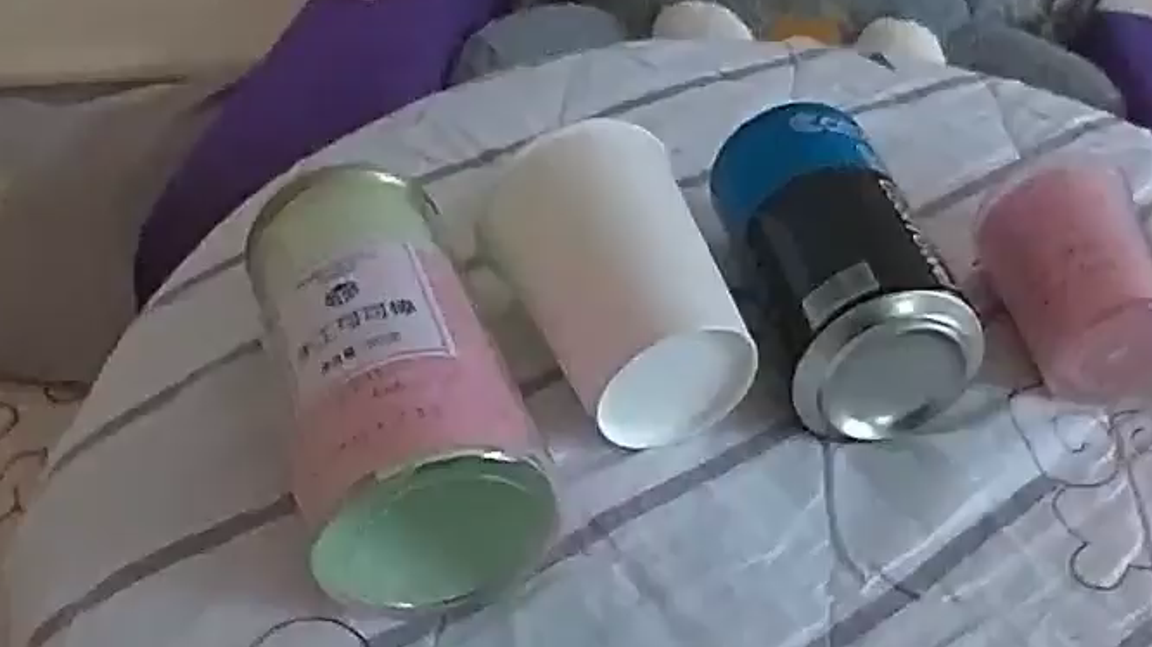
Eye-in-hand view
[request] Do you know how wide the white paper cup @ (592,232) is?
[reply] 5.5 cm
[request] Please, the length of the white paper cup @ (592,232)?
[reply] 10.0 cm
[request] What's the distance to the blue-black can from the camera position?
[reply] 27.9 cm
